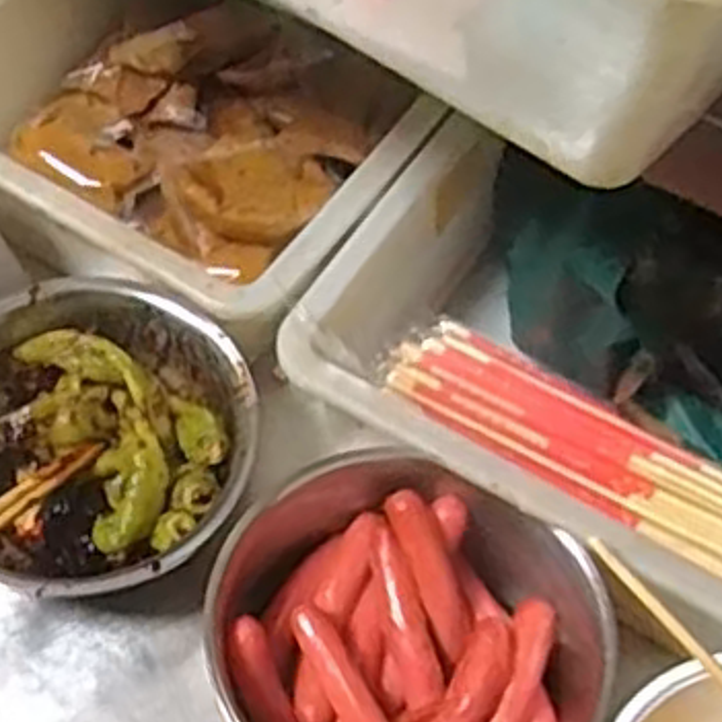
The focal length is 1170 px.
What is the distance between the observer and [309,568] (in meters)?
0.573

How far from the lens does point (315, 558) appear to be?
0.574 metres

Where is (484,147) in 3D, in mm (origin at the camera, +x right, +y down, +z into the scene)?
(67, -120, 667)

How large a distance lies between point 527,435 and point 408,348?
0.257 feet

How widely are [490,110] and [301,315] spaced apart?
21.1cm

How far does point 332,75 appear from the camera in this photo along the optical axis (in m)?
0.744

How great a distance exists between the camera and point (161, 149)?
73.1cm

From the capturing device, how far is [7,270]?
64.7cm

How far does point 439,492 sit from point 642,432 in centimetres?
12.0

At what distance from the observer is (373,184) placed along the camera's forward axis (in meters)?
0.627

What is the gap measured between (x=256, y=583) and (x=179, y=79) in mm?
335

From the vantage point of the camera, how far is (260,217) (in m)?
0.653

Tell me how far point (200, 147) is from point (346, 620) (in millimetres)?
315

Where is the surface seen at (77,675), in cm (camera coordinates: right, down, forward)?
(-14.4, 15.9, 57.6)

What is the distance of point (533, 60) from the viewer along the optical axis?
36.2cm

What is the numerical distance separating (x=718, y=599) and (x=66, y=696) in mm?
310

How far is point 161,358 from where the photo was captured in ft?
2.156

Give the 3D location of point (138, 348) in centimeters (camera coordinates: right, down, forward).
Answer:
(-12.8, -0.7, 65.8)
